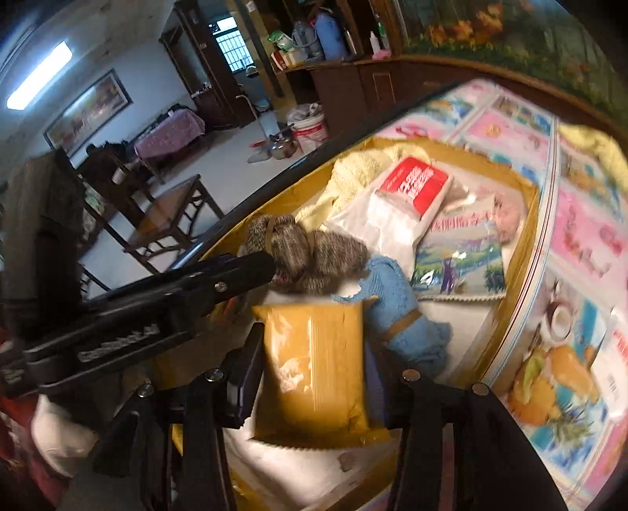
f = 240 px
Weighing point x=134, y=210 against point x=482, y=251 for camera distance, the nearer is point x=482, y=251.
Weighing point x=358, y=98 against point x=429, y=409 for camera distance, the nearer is point x=429, y=409.
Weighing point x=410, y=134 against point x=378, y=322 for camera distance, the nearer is point x=378, y=322.
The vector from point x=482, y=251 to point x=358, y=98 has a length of 148.7 centimetres.
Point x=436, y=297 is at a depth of 13.9 centimetres.
